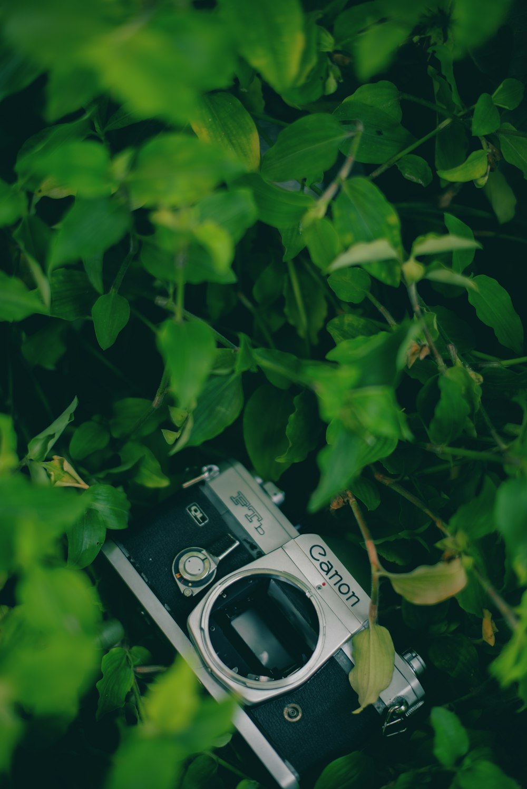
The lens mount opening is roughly six centimetres across.
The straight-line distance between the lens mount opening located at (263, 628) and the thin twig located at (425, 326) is eighteen centimetres.
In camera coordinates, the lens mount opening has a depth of thirty-seven centimetres.
